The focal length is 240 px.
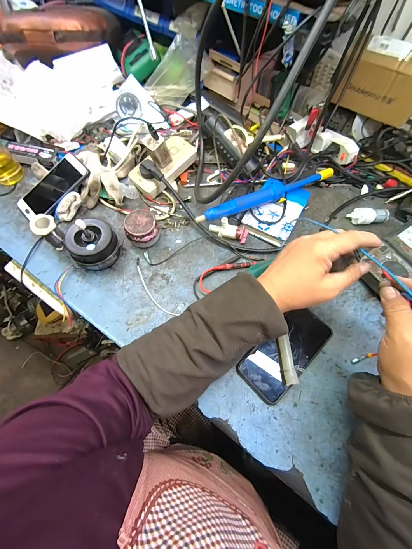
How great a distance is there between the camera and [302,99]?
582mm

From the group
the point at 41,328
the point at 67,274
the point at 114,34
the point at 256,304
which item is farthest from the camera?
the point at 41,328

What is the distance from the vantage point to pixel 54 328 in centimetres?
109.5

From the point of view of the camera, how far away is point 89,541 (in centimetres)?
15.5

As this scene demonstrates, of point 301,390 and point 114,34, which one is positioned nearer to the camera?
point 301,390

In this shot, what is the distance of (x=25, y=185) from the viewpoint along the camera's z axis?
0.53m

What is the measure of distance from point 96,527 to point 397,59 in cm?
79.7

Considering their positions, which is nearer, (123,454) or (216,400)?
(123,454)

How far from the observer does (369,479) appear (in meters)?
0.27

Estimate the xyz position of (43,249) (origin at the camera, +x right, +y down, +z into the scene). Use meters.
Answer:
(-0.313, -0.049, 0.461)

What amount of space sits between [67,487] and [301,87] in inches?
31.34

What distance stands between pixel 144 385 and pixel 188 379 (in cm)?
5.4

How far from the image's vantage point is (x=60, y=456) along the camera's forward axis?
182mm

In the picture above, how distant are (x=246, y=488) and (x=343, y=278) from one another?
354 mm

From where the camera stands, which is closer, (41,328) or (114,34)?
(114,34)

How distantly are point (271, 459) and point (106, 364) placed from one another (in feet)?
0.85

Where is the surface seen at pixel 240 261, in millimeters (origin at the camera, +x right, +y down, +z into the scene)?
(67, -25, 469)

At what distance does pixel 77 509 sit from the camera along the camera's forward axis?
163 mm

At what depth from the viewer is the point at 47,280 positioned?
0.44 m

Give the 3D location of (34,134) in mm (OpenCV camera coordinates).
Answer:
(-406, -333, 568)

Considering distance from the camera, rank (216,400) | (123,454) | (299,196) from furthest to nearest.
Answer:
(299,196)
(216,400)
(123,454)

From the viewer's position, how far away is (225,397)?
14.27 inches

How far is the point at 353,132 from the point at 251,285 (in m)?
0.53
